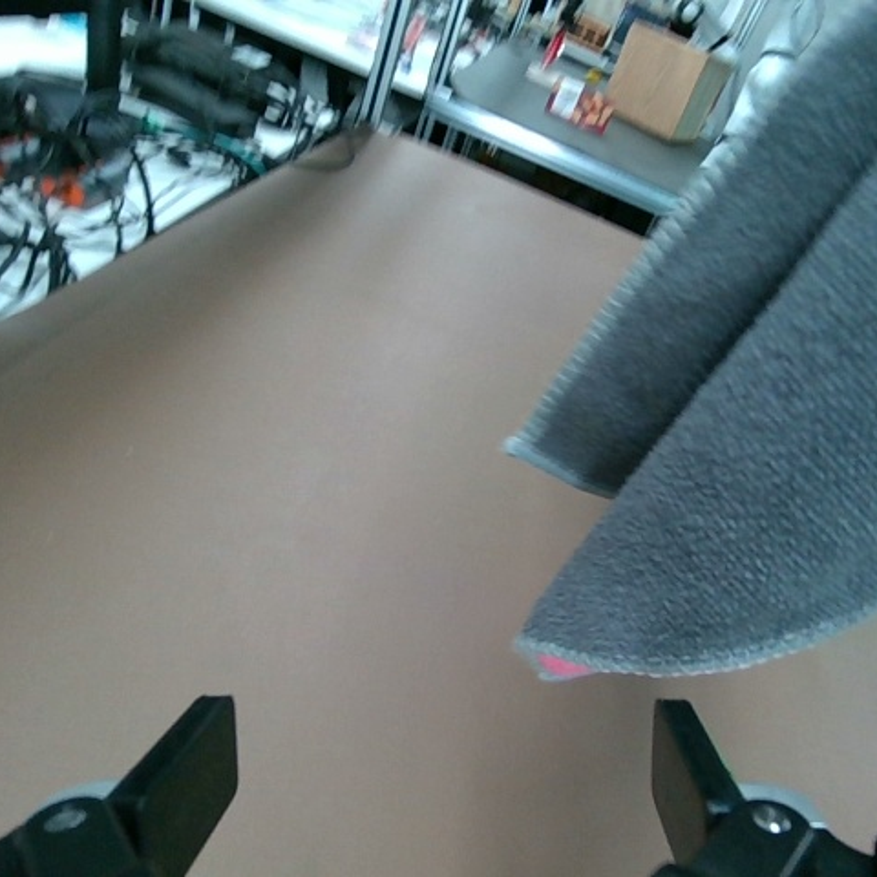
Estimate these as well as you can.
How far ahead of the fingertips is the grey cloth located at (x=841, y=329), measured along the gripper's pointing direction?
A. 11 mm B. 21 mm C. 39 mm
B
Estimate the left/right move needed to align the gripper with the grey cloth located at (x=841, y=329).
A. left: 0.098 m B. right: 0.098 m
B
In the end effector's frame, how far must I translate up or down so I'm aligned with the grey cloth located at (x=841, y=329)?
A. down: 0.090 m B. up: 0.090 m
B
